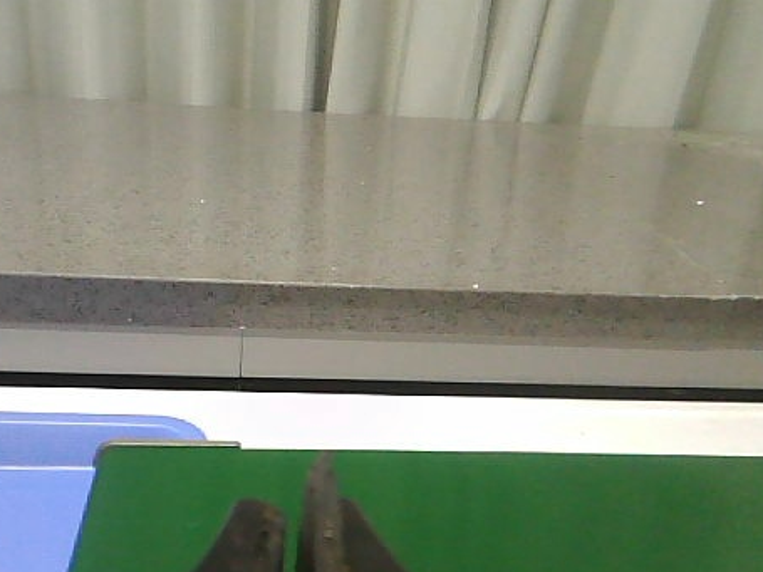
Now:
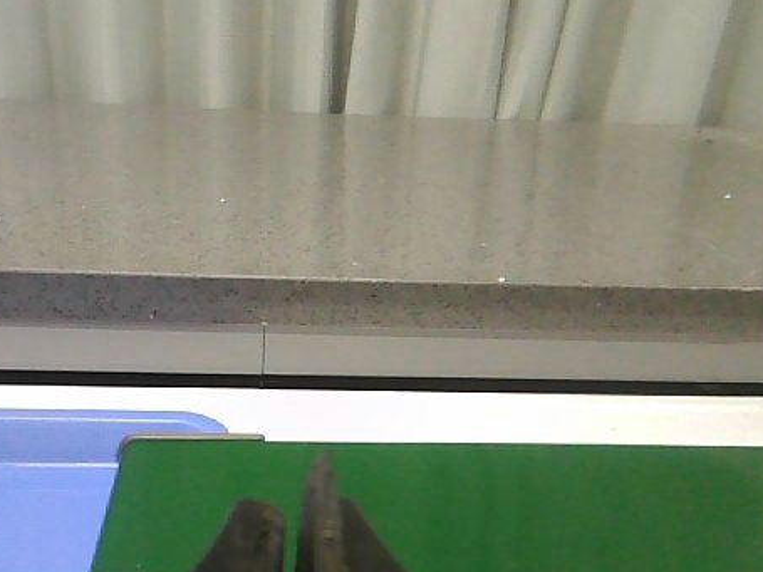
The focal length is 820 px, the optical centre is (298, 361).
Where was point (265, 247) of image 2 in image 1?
[244, 250]
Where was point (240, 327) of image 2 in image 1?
[219, 331]
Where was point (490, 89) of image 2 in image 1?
[470, 91]
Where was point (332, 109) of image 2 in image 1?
[314, 108]
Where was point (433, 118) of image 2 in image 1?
[414, 118]
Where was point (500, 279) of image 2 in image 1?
[474, 285]
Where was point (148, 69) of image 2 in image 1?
[129, 65]
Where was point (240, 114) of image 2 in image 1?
[221, 112]
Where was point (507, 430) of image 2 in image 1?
[481, 434]
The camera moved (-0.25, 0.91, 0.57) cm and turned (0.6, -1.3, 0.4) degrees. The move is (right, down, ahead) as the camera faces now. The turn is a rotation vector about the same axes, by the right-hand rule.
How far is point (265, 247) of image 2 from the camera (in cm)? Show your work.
Same point in image 1: (244, 250)
Lens distortion: small
Without the rotation = (244, 250) rotated by (-0.6, 1.3, -0.4) degrees = (262, 259)
Shift in y = 259 - 247 = 12 px
Pixels from centre = 259 - 361 = -102 px
Depth = (focal length * move down - pixels from centre * move ahead) / shift = (820 * 0.91 - (-102) * 0.57) / 12 = (746.2 - (-58.14)) / 12 = 804.34 / 12 = 67.0 cm
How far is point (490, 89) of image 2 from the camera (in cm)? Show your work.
Same point in image 1: (470, 91)
Lens distortion: small
Without the rotation = (470, 91) rotated by (-0.6, 1.3, -0.4) degrees = (487, 98)
Shift in y = 98 - 89 = 9 px, too small to triangulate
Depth by eye ~ 113.2 cm
